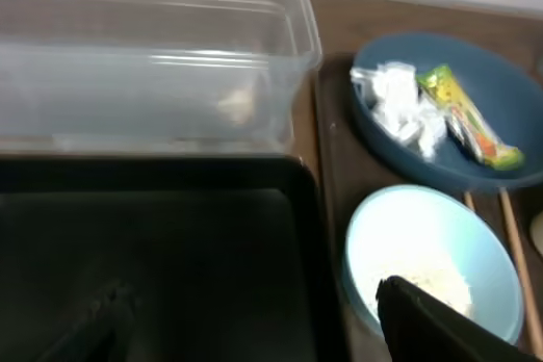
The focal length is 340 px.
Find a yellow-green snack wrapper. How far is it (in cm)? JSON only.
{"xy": [499, 155], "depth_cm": 32.4}
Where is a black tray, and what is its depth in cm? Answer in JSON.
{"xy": [197, 228], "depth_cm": 26.8}
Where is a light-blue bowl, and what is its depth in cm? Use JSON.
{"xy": [410, 216], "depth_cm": 26.8}
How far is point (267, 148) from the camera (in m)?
0.32
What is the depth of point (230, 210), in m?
0.28
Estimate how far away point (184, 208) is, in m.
0.28
